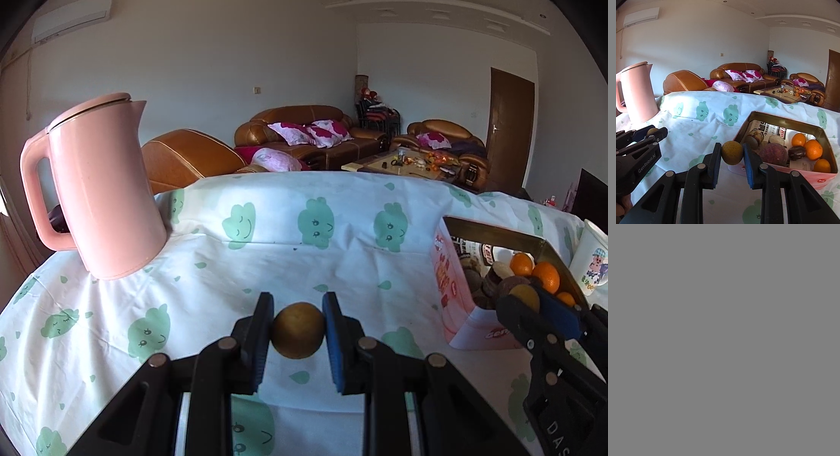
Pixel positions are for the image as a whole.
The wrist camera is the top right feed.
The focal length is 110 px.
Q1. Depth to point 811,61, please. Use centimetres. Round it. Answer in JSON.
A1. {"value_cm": 267}

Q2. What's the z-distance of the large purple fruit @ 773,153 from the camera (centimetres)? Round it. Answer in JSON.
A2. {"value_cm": 14}

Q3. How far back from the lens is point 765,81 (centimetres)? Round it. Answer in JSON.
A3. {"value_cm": 277}

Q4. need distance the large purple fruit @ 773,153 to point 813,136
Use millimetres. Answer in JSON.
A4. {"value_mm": 177}

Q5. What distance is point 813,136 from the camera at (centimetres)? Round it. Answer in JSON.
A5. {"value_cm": 21}

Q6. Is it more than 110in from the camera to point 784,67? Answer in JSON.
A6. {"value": true}

